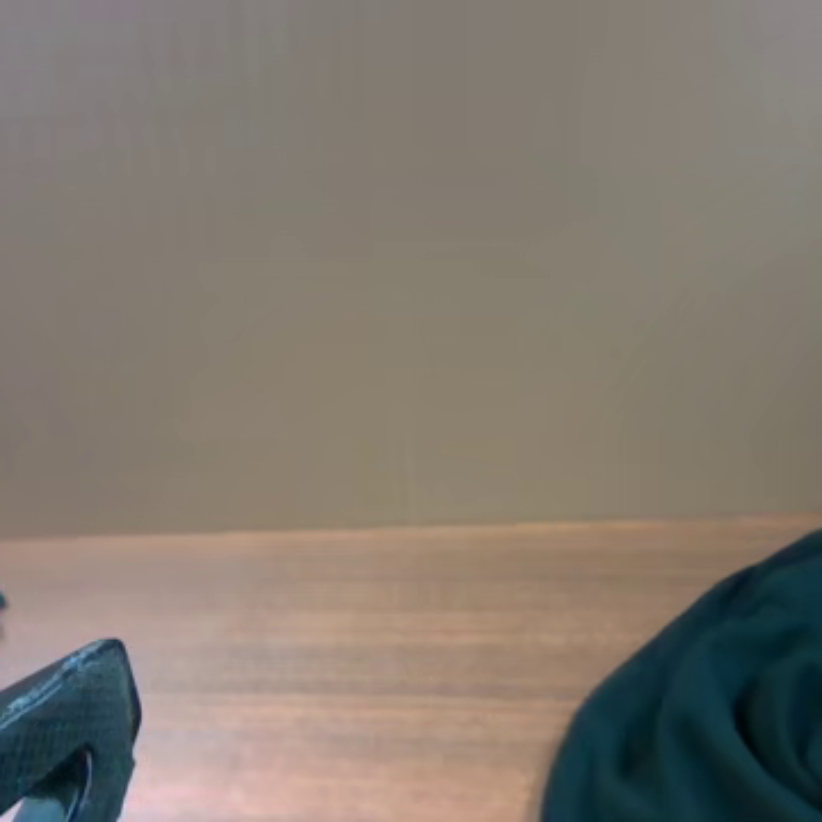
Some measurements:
For alignment with the black garment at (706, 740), is a left correction of the hand required?
A. Yes B. No

B.

depth from camera for the black garment
A. 12 inches B. 33 inches C. 23 inches D. 16 inches

A.

Quick one: in the hand's frame, is the black garment up or down from the tool line, and how far?
A. 7 inches down B. 7 inches up

A.

